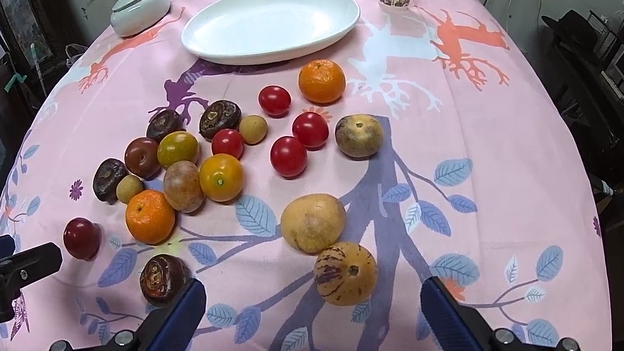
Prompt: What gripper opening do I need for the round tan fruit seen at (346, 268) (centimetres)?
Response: 4.1cm

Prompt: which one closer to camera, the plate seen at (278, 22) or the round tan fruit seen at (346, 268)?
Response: The round tan fruit

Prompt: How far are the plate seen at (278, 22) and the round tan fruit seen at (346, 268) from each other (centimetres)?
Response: 36.4cm

